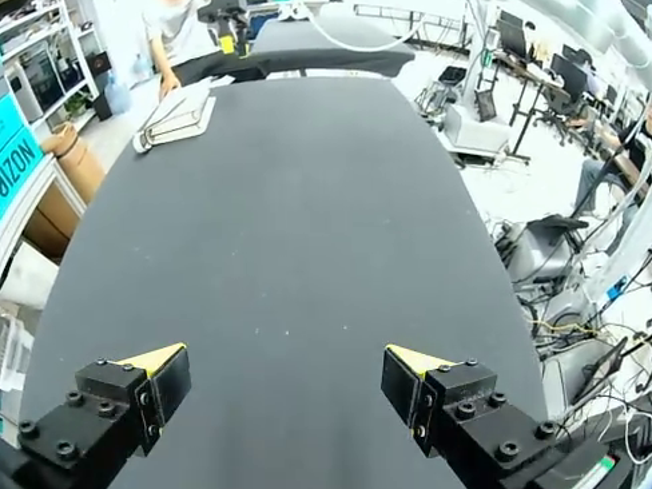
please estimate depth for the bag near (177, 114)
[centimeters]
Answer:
47.8 cm.
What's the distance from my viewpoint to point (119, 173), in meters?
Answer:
0.455 m.
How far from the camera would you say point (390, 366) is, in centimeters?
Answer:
10.6 cm.
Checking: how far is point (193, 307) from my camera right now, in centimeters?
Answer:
29.3 cm.
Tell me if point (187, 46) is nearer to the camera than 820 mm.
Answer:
Nope.
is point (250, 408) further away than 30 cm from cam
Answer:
Nope.
